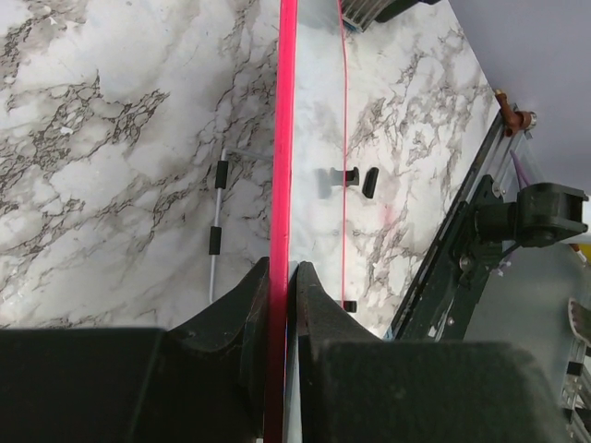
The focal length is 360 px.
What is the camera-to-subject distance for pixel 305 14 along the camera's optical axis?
0.475ft

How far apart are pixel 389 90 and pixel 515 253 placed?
42.4 cm

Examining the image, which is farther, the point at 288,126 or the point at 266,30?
the point at 266,30

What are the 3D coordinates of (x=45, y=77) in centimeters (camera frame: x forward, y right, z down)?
(27.3, -19.3, -11.3)

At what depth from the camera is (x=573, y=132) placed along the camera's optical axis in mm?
720

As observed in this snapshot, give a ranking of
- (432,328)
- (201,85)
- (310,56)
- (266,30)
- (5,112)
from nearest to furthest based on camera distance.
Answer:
(310,56) → (5,112) → (201,85) → (266,30) → (432,328)

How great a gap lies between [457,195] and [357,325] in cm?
57.9

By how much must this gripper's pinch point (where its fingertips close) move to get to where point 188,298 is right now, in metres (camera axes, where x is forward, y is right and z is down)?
(0.173, -0.091, 0.046)

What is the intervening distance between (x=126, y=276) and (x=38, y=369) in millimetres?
289

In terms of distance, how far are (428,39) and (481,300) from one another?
446 millimetres

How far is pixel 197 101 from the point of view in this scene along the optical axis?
1.126 feet

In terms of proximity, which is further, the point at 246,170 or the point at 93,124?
the point at 246,170

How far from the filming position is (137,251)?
30.1cm

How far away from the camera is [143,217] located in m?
0.306

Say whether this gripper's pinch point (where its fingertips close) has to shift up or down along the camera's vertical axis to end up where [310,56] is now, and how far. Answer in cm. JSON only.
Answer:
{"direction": "up", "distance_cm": 9.3}

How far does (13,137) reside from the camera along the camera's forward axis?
0.258m

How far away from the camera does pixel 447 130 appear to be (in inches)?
23.57

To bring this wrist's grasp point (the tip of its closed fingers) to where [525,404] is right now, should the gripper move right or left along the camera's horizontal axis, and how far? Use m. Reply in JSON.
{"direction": "right", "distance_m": 0.026}

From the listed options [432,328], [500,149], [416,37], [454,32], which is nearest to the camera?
[432,328]

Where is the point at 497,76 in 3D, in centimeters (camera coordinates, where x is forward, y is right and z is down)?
(72.0, 40.1, -30.1)

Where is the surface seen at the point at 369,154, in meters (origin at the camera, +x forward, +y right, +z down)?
(0.480, 0.095, -0.095)

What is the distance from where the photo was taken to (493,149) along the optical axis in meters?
0.691

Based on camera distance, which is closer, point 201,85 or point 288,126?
point 288,126

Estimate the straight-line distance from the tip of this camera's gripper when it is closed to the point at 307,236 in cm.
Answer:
2.0

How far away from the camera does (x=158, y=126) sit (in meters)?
0.320

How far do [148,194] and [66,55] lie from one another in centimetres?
12.3

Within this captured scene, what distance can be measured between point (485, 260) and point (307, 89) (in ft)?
1.894
